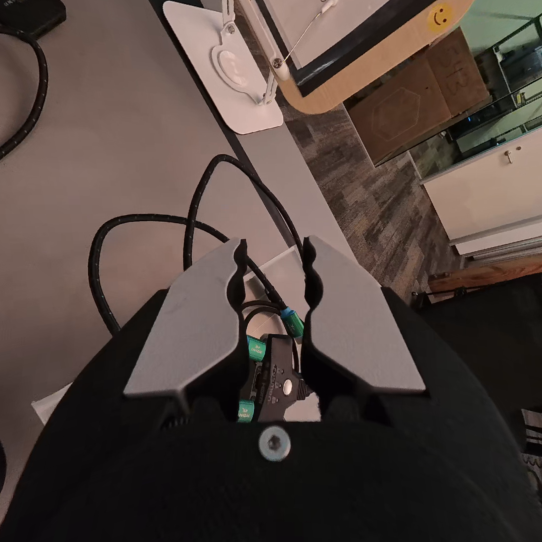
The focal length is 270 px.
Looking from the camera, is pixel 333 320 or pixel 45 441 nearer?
pixel 45 441

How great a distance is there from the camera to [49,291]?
253 mm

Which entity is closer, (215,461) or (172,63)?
(215,461)

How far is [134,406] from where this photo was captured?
6.3 cm

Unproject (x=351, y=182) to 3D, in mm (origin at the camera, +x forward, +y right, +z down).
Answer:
(2204, 690, -749)

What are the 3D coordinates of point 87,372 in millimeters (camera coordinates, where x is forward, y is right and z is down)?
(70, -46, 25)

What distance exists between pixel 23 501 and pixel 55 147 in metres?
0.333

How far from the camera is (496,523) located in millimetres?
42

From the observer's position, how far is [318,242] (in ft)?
0.395

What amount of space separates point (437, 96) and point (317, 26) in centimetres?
238.9

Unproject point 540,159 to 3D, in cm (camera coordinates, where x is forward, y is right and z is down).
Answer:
(274.6, 291.7, -120.6)

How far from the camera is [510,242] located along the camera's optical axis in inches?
127.50

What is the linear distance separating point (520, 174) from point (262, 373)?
13.316 feet

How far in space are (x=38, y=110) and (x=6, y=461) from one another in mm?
303

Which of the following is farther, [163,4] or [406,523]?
[163,4]

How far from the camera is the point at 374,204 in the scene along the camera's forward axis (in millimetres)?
2396

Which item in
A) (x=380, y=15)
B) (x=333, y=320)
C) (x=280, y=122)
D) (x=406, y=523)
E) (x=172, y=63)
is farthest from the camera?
(x=280, y=122)

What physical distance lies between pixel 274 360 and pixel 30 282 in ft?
0.758

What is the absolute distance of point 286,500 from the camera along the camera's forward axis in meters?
0.045

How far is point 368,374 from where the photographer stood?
67 millimetres

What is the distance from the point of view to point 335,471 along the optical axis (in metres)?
0.048

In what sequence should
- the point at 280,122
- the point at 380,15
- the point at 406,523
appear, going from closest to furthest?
the point at 406,523 < the point at 380,15 < the point at 280,122

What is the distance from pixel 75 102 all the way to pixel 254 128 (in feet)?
0.882
